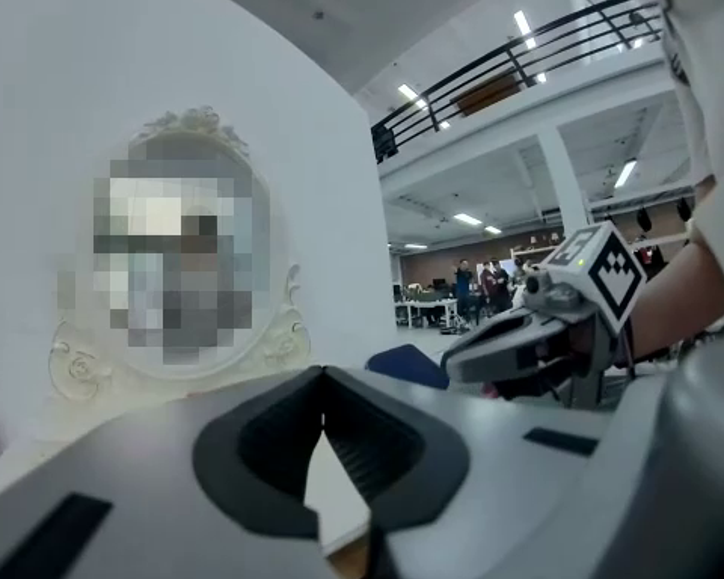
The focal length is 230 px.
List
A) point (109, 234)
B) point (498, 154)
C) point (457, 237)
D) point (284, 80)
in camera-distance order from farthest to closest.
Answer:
point (457, 237) > point (498, 154) > point (284, 80) > point (109, 234)

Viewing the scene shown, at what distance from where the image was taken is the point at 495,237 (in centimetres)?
595.1

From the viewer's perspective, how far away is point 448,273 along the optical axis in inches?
255.95

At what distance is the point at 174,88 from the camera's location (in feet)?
1.07

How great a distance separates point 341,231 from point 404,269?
20.852 ft

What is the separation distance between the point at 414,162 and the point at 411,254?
4236 mm

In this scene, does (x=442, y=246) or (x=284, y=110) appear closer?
(x=284, y=110)

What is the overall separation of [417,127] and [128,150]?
3.44 meters

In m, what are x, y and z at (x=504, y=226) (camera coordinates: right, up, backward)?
(4.004, 1.592, -5.821)

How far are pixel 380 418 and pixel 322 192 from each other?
2.523 feet

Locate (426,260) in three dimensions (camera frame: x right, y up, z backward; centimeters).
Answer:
(191.6, 84.1, -673.9)

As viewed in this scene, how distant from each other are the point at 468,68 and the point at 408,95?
7.510ft

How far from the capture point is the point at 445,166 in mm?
2490

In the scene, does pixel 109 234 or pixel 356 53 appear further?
pixel 356 53

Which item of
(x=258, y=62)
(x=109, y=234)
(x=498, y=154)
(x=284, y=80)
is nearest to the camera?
(x=109, y=234)

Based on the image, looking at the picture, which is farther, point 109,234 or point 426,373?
point 426,373

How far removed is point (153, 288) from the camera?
1.231ft

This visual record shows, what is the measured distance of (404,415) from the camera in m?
0.07

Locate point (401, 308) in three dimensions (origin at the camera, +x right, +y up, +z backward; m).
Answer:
(1.212, -0.578, -7.010)

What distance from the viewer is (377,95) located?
385.0cm

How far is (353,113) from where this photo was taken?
3.081 feet

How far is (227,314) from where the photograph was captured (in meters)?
0.50

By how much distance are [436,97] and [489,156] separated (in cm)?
131.6
